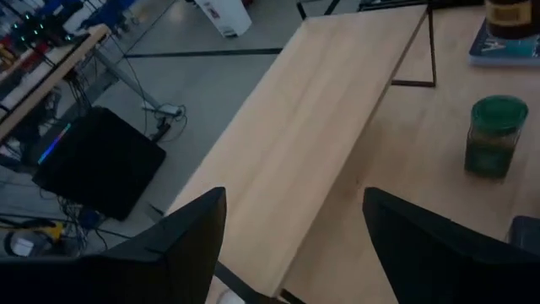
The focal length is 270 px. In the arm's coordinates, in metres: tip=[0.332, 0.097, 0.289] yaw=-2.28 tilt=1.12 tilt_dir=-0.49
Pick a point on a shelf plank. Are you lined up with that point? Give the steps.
Shelf plank: pixel (321, 127)
Where the gripper would land if lowered vertically: (364, 293)
Error right in the picture ≈ -0.008 m
Error up in the picture ≈ 0.180 m
Picture right, in the arm's axes = (cos(yaw), sin(yaw)) = (cos(-2.28), sin(-2.28)) = (-0.651, -0.759)
Picture up, in the arm's axes = (-sin(yaw), cos(yaw)) = (0.759, -0.651)
Move = error right * picture right + error up * picture up = -0.008 * (-0.651, -0.759) + 0.180 * (0.759, -0.651) = (0.142, -0.111) m
Target = tip + move = (0.332, 0.097) + (0.142, -0.111) = (0.474, -0.014) m
Length of the move = sqrt(0.142^2 + (-0.111)^2) = 0.180 m
Lined up (within 0.02 m)? 0.180 >= 0.02, so no
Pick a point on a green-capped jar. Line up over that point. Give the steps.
Green-capped jar: pixel (494, 134)
Where the gripper would land if lowered vertically: (364, 293)
Error right in the picture ≈ 0.155 m
Error up in the picture ≈ 0.138 m
Picture right, in the arm's axes = (cos(yaw), sin(yaw)) = (cos(-2.28), sin(-2.28)) = (-0.651, -0.759)
Picture up, in the arm's axes = (-sin(yaw), cos(yaw)) = (0.759, -0.651)
Move = error right * picture right + error up * picture up = 0.155 * (-0.651, -0.759) + 0.138 * (0.759, -0.651) = (0.004, -0.207) m
Target = tip + move = (0.332, 0.097) + (0.004, -0.207) = (0.336, -0.110) m
Length of the move = sqrt(0.004^2 + (-0.207)^2) = 0.207 m
Already lined up (within 0.02 m)? 0.207 >= 0.02, so no
